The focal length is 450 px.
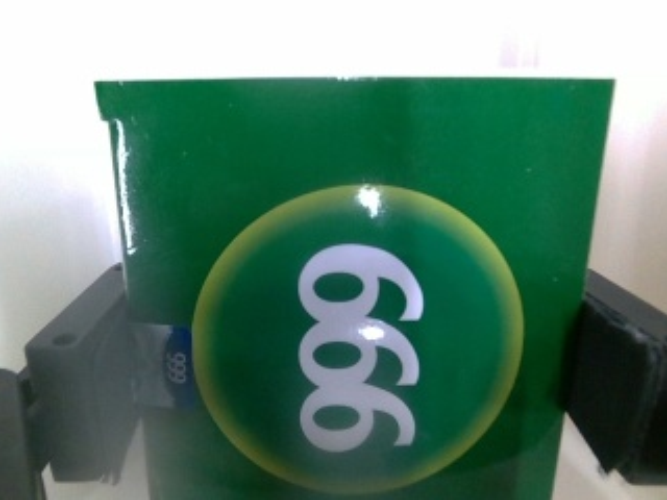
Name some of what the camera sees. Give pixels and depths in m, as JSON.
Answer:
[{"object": "green box", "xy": [361, 282], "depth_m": 0.073}]

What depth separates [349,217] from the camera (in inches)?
2.79

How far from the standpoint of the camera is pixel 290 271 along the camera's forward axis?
7.2cm

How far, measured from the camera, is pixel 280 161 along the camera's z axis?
2.70 inches

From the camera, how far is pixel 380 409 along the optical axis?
0.258ft

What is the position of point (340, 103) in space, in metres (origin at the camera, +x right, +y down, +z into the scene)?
(0.001, -0.022, 0.067)

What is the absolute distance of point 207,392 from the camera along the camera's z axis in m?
0.077

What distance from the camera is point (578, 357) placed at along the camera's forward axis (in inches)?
3.20

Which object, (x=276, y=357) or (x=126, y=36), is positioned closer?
(x=276, y=357)

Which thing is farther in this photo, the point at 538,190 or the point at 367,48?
the point at 367,48

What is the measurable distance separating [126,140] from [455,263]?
0.055m

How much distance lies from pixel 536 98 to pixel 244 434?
0.072 metres

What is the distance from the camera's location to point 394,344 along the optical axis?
7.6cm

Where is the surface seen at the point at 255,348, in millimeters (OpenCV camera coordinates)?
(-13, 17, 75)

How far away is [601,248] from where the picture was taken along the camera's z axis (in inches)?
6.95

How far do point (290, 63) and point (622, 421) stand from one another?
0.450ft

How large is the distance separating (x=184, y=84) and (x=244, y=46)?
0.101 metres
